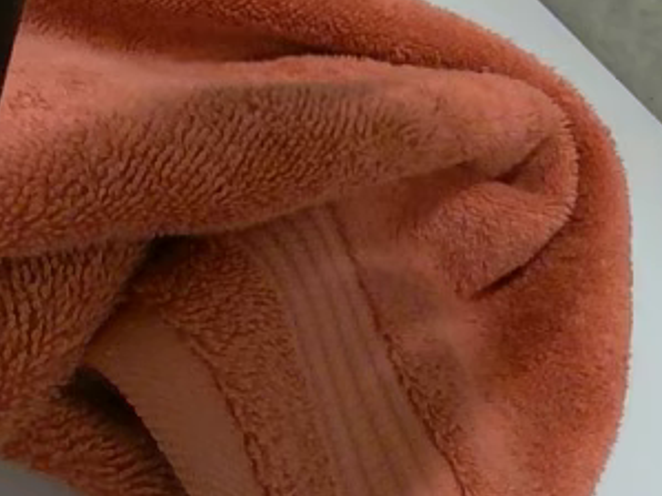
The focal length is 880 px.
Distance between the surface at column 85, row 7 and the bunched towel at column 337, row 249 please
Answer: 6.1 cm
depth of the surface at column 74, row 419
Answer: 17.3 cm
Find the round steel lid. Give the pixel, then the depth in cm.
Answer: This photo doesn't show any round steel lid.
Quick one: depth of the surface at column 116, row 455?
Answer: 17.5 cm
